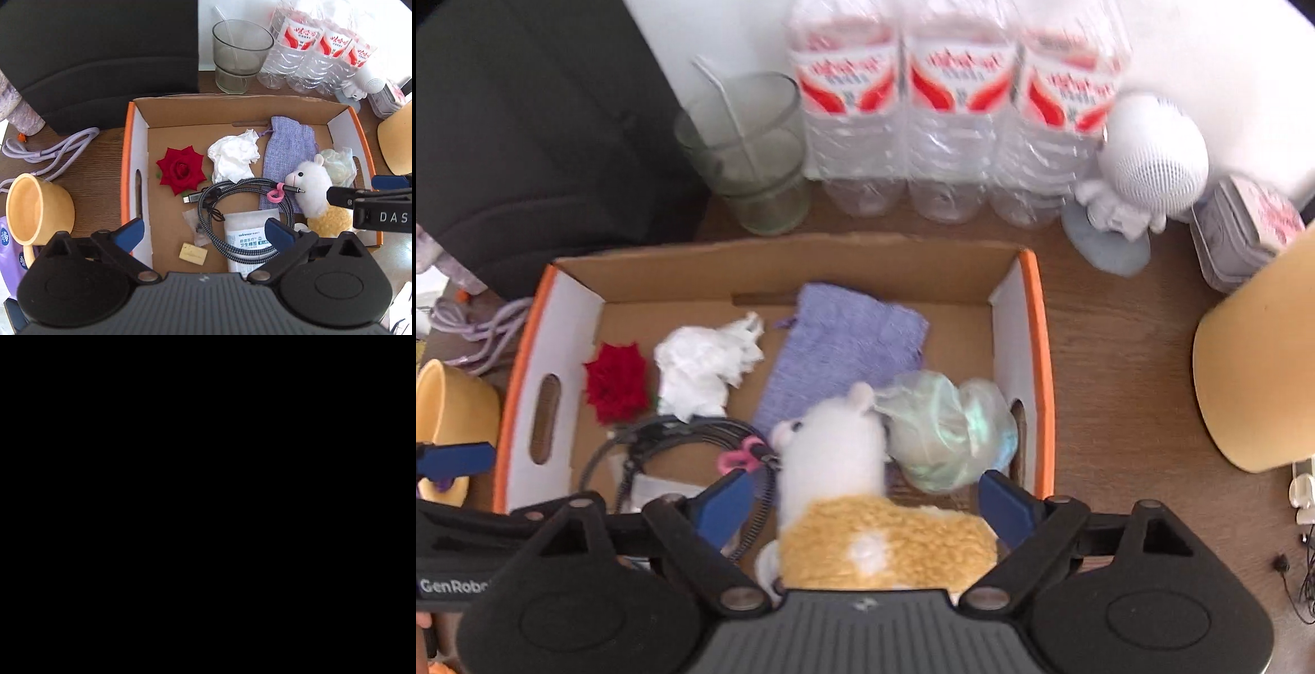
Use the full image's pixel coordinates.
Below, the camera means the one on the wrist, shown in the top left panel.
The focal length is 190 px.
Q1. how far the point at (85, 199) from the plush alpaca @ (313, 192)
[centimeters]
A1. ~30.6cm

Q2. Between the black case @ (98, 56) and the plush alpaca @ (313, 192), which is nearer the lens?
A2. Should be the black case.

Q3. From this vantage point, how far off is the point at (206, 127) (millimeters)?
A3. It's about 277mm away.

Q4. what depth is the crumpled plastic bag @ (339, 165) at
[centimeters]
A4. The depth is 20.9cm.

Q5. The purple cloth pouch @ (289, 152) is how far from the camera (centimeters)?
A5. 25.2cm from the camera.

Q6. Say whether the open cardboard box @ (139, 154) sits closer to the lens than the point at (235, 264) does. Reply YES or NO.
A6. NO

